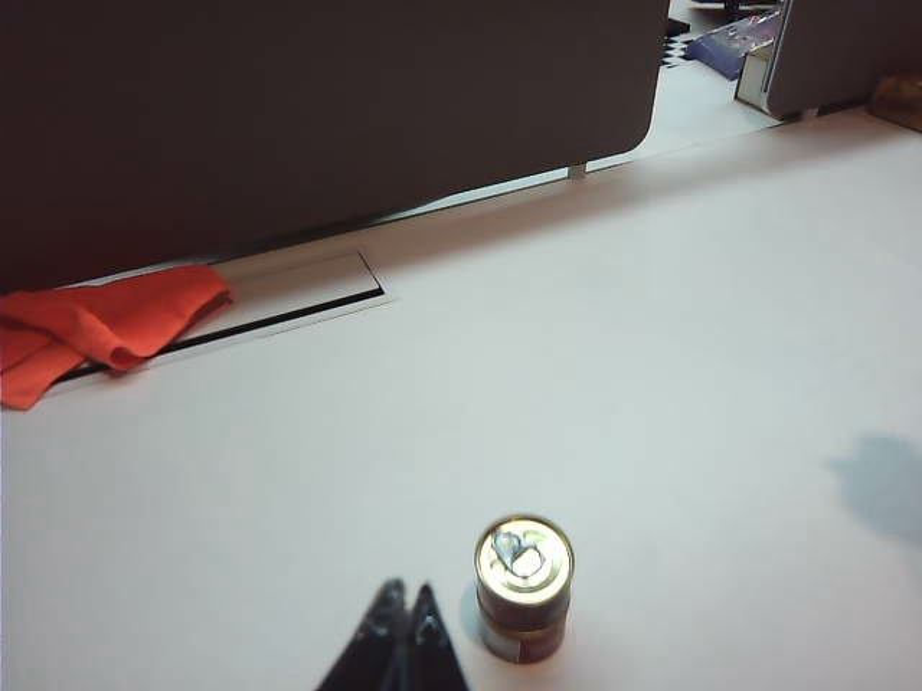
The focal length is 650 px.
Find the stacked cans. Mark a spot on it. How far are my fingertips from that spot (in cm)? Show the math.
Where the fingertips would meet: pixel (409, 609), depth ≈ 9.5 cm
Stacked cans: pixel (522, 588), depth ≈ 33.7 cm
Ahead = object depth − fingertip depth = 33.7 − 9.5 = 24.2 cm
Right of the fingertips ≈ 3.4 cm
Down from the fingertips ≈ 8.6 cm
Straight-line distance = √(ahead² + right² + down²) = √(24.2² + 3.4² + 8.6²) = 25.9 cm
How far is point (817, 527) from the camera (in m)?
0.447
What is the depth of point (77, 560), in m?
0.443
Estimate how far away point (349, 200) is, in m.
0.729
